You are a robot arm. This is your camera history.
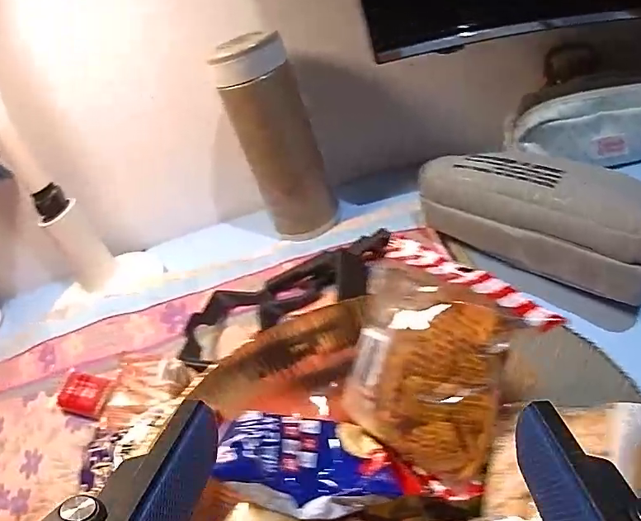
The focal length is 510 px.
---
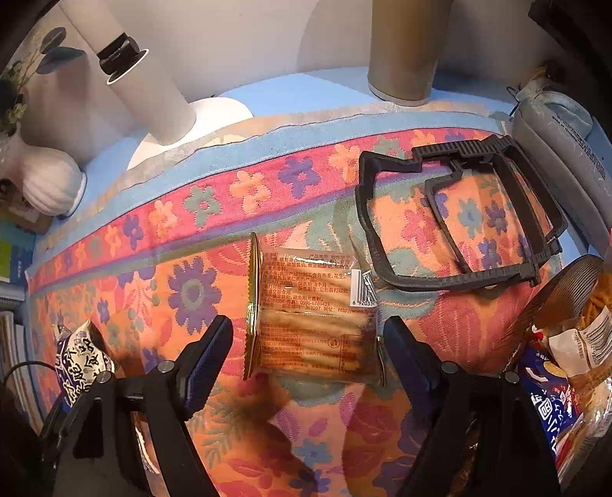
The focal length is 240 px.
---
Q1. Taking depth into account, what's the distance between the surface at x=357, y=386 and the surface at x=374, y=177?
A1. ~14.4 cm.

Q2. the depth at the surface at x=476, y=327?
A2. ~13.3 cm.

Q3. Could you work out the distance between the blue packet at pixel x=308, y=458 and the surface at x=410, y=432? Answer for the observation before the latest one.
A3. ~5.0 cm.

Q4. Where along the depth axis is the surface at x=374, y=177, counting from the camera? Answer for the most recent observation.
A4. ~15.8 cm.

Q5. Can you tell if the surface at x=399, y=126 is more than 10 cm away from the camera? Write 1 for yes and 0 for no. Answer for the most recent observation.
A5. 1

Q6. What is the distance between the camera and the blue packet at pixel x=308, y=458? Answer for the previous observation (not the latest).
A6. ~22.6 cm.

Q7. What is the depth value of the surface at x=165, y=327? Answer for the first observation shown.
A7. ~44.1 cm.

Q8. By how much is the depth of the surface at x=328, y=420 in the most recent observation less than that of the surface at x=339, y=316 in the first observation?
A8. 18.1 cm.

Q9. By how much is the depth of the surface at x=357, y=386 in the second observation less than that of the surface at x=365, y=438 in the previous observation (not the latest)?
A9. 10.4 cm.

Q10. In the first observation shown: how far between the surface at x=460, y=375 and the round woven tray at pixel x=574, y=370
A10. ~6.1 cm.

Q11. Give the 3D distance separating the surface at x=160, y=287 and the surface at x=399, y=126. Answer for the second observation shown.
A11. ~24.3 cm.

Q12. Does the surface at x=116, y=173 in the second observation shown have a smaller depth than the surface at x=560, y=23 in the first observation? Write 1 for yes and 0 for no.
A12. 1

